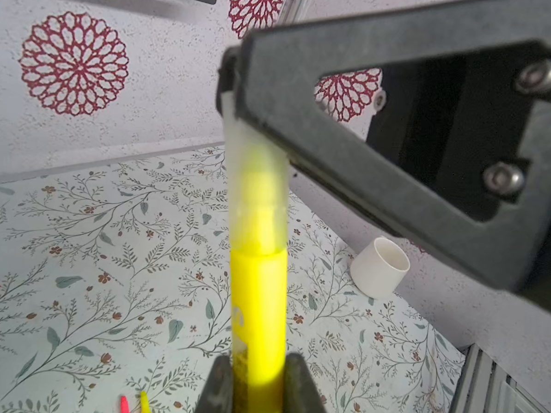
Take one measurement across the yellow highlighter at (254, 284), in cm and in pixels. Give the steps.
Real size ≈ 1.4 cm
Opposite edges: (231, 285), (286, 283)
Apparent size = √((286 − 231)² + (285 − 283)²) = 55 px
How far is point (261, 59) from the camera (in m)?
0.062
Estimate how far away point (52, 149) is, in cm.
58.2
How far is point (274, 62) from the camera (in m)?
0.062
